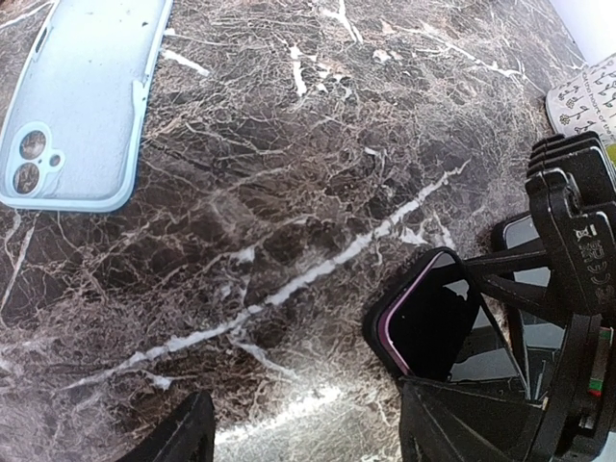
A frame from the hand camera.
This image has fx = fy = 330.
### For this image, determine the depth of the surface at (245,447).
Estimated at 13.4 cm.

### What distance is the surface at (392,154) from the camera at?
Approximately 19.2 cm.

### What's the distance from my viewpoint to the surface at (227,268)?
Looks like 14.9 cm.

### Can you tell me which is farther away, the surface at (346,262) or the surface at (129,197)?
The surface at (346,262) is farther.

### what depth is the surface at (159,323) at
Close to 13.4 cm.

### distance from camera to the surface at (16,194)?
It's 11.8 cm away.

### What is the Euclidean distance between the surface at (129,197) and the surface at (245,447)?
approx 13.1 cm

